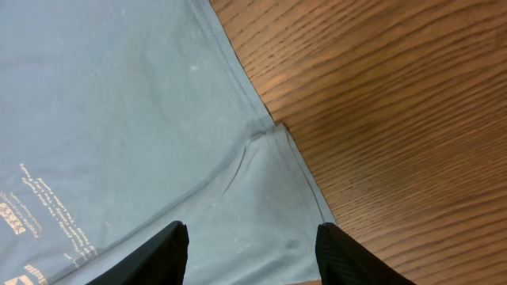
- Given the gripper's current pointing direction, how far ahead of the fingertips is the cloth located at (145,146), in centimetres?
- Roughly 14.7 cm
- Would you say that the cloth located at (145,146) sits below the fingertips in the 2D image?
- No
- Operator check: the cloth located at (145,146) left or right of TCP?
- Left
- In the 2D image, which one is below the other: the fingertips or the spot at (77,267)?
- The spot at (77,267)
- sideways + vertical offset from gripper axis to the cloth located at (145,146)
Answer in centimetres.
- 10.2 cm left, 3.4 cm down
